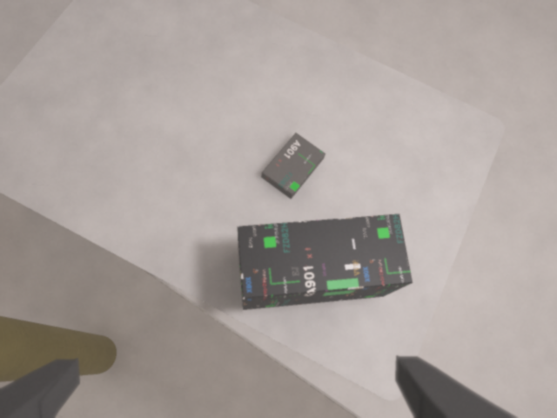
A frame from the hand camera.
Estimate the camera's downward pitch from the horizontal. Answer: 71 degrees
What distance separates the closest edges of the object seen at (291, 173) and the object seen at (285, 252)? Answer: 0.050m
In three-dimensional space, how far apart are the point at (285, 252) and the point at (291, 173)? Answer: 0.125m
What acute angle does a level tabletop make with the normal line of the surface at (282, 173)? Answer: 90 degrees
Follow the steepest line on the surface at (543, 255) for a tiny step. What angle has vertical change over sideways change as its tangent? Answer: 0 degrees
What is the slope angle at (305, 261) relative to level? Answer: 0 degrees
